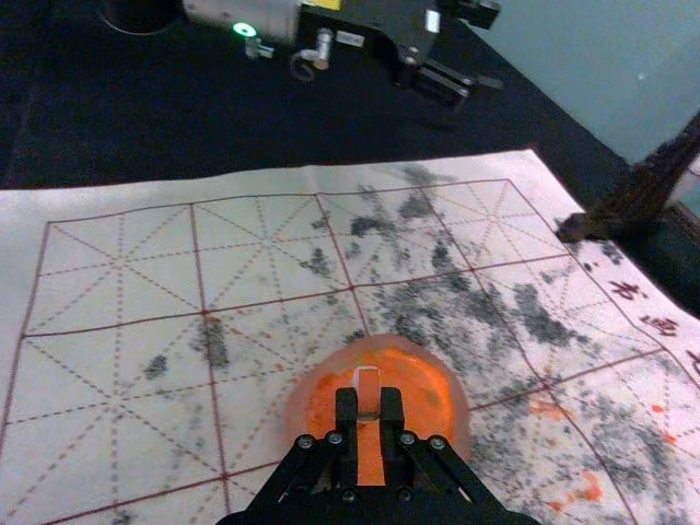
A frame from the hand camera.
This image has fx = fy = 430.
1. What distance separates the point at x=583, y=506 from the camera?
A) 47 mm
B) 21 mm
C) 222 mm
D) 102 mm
C) 222 mm
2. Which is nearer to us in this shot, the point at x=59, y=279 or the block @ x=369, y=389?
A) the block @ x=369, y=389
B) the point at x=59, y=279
A) the block @ x=369, y=389
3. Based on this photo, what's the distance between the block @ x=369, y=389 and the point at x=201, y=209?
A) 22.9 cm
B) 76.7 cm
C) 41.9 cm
A) 22.9 cm
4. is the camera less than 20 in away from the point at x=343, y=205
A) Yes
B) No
A) Yes
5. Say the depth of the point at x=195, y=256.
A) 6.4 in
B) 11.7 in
B) 11.7 in
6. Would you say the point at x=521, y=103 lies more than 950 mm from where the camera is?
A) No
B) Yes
A) No
